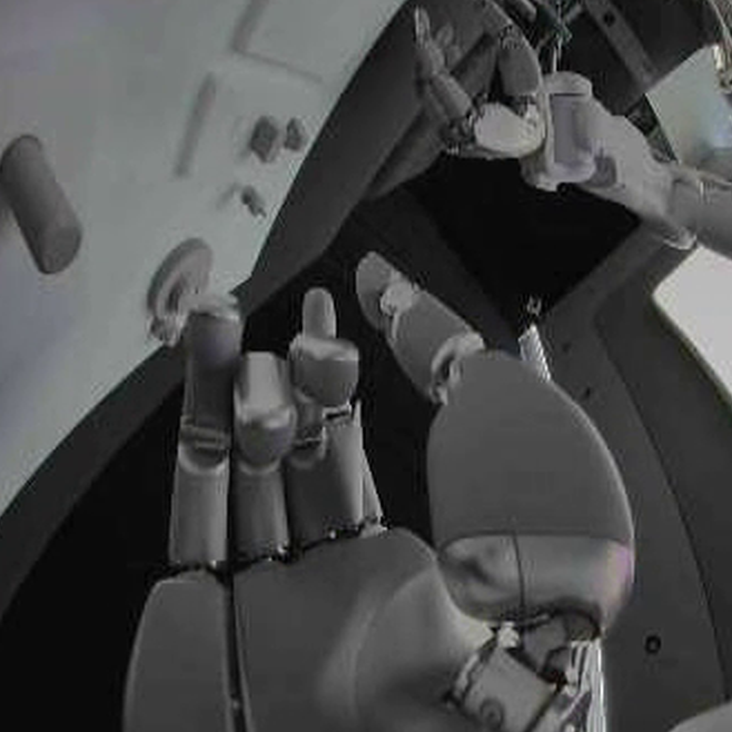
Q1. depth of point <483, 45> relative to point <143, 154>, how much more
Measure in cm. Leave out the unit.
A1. 45.2

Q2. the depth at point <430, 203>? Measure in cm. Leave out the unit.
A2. 286.2

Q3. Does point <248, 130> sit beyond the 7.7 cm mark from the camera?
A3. Yes

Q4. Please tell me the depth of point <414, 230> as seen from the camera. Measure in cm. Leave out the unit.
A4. 253.9

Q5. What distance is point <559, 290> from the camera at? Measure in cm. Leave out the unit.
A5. 282.7

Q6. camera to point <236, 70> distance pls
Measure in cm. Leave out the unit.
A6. 12.3

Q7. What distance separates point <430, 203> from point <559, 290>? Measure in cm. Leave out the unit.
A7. 161.6

